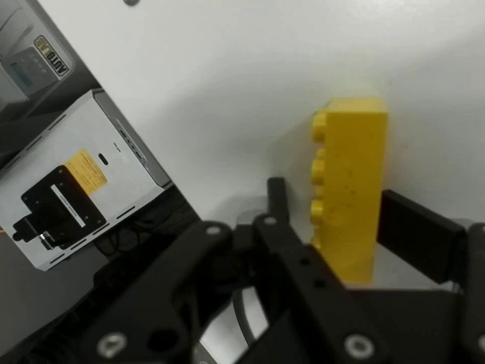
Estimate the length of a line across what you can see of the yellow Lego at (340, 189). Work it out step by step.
Real size ≈ 2.5 cm
Endpoints: (313, 187), (381, 193)
Size in pixels = √((381 - 313)² + (193 - 187)²) = 68 px
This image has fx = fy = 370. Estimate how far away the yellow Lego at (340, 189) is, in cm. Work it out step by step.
Depth = focal length × real size / size in pixels = 370 × 2.5 / 68 = 13.6 cm
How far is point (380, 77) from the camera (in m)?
0.14
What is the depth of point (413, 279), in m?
0.13
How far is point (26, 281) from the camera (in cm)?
101.6
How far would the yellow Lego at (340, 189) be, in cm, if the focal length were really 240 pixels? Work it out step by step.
Depth = focal length × real size / size in pixels = 240 × 2.5 / 68 = 8.8 cm
